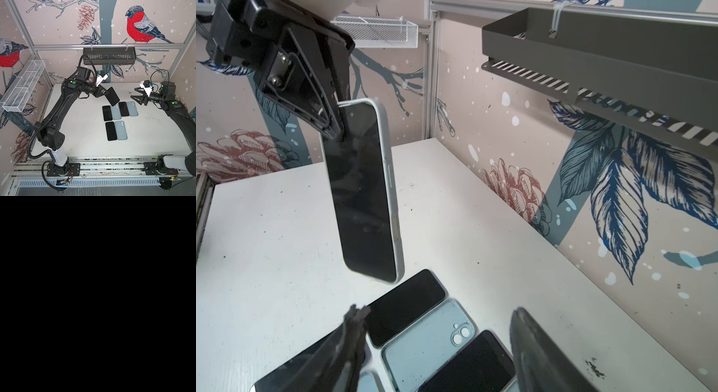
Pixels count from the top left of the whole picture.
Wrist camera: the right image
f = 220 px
(1) Please estimate the fingertips' distance from the phone near (359, 190). Give it in millimetres. Roughly is fine.
Solution: about 129 millimetres
